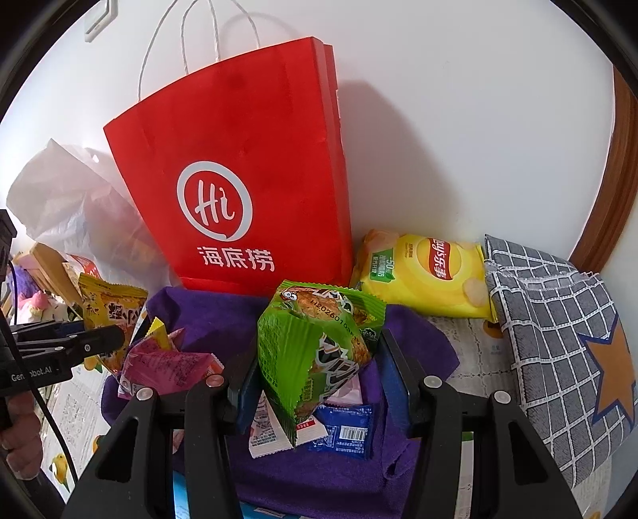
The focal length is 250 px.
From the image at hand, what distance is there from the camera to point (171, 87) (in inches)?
4.69

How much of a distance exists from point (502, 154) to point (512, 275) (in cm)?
15.0

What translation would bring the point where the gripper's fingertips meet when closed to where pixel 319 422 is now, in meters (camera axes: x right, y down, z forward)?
(-0.004, 0.089, 0.049)

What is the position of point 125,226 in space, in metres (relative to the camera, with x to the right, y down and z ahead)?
(-0.271, -0.062, 0.251)

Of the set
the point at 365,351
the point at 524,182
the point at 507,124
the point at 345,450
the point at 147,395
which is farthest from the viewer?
the point at 524,182

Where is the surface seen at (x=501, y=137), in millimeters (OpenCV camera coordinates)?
(213, -161, 202)

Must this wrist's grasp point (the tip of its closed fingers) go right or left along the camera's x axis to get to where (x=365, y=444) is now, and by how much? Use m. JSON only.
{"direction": "right", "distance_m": 0.034}

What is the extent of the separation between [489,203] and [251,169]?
29.6 cm

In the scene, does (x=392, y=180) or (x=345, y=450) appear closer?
(x=345, y=450)

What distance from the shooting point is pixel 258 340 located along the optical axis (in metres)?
0.092

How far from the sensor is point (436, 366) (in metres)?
0.202

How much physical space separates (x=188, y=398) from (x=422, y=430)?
3.00 inches

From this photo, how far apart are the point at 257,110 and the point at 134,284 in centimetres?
29.7

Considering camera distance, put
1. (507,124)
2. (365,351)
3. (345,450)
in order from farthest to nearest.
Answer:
1. (507,124)
2. (345,450)
3. (365,351)

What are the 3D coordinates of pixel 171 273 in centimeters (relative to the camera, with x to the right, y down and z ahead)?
(-22.6, 0.2, 31.4)

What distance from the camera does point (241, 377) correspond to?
7.8cm

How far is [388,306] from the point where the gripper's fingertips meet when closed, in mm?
134

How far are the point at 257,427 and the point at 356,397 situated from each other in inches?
3.62

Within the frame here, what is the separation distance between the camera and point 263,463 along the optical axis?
0.548 feet

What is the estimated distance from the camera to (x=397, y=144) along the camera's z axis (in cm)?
24.2

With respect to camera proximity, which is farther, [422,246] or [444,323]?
[422,246]

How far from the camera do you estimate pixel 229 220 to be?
0.207 meters

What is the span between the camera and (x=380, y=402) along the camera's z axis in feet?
0.645

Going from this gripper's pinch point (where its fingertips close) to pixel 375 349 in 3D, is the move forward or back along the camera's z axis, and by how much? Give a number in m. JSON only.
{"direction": "back", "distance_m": 0.025}

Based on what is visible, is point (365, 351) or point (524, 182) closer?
point (365, 351)

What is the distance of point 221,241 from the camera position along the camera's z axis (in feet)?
0.751

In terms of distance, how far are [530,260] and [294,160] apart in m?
0.355
